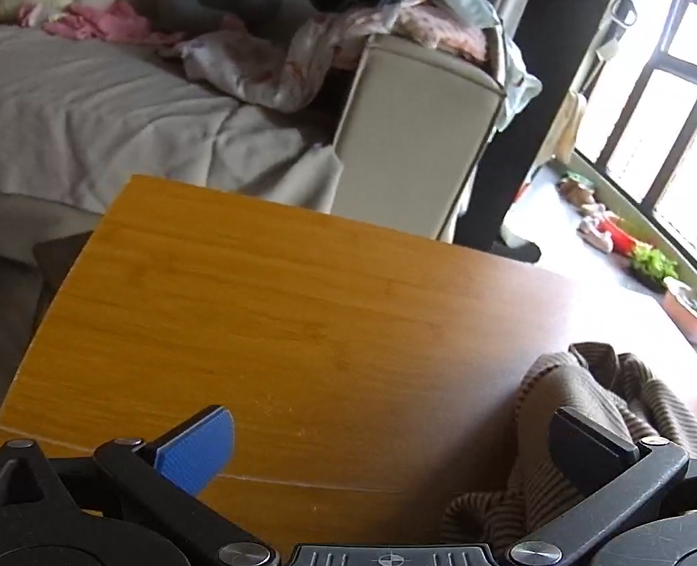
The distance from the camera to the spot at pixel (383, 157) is 80 centimeters.
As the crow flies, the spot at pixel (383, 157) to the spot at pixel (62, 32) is 85 centimeters.
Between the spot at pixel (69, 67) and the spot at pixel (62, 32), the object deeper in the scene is the spot at pixel (62, 32).
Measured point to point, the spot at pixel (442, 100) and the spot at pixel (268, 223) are 48 centimeters apart.
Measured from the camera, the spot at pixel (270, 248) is 37 centimeters away.
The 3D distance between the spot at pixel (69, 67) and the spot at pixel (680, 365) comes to 110 centimeters.
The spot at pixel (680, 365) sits 43 centimeters from the camera.
